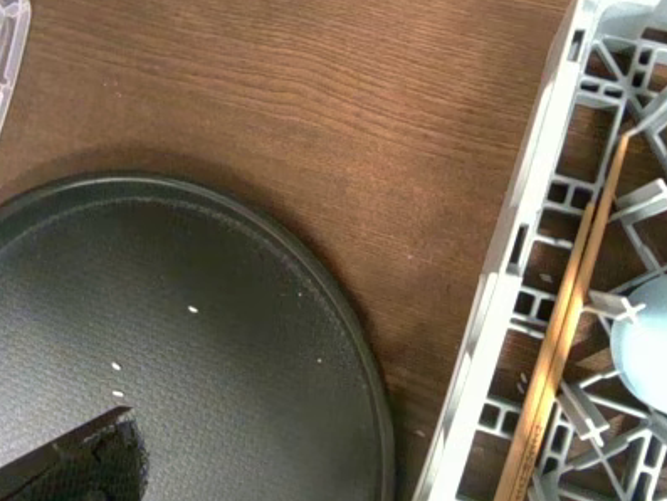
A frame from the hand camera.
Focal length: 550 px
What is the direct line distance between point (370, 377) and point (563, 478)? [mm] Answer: 126 mm.
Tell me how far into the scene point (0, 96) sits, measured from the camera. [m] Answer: 0.420 m.
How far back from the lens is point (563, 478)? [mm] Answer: 303 mm.
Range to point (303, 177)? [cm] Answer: 36.4 cm.
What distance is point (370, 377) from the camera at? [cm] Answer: 32.5 cm.
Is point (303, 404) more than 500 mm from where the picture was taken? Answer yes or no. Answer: No.
